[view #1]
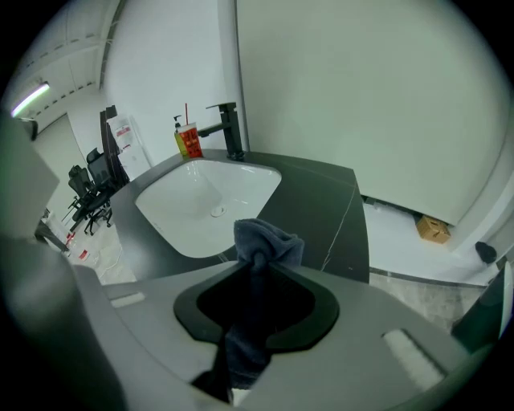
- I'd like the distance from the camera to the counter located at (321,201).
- 20.4 centimeters
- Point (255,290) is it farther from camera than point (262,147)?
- no
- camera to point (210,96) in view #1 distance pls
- 43.3 centimeters
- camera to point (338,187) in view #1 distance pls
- 22.9 centimeters
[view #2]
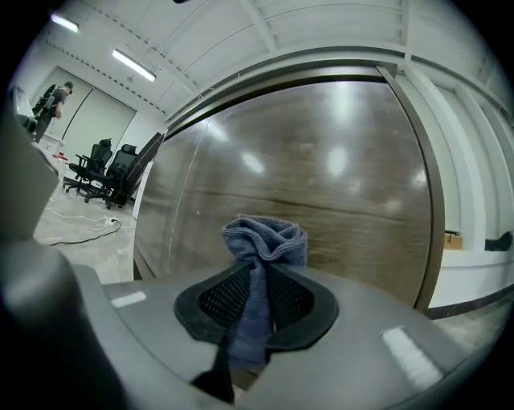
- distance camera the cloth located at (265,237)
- 10.2 centimeters
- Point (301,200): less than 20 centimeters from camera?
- yes
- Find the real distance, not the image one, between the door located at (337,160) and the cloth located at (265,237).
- 9.8 centimeters
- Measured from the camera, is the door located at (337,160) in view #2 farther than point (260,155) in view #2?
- no
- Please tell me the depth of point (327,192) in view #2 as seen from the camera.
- 9.8 centimeters
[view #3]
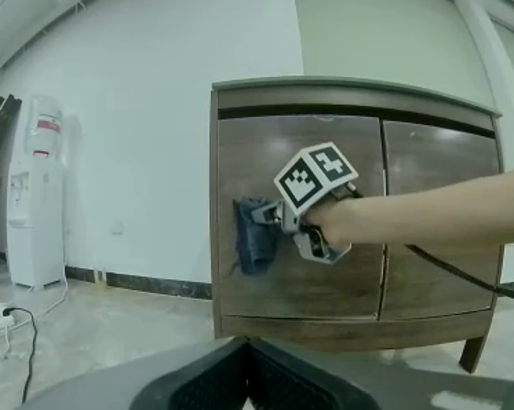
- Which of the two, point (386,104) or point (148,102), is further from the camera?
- point (148,102)
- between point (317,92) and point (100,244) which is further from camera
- point (100,244)
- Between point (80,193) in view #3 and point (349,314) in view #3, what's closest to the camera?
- point (349,314) in view #3
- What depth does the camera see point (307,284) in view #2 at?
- 6.3 centimeters
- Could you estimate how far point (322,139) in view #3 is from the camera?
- 43.4 centimeters
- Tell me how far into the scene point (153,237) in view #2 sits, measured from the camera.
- 25.2 centimeters
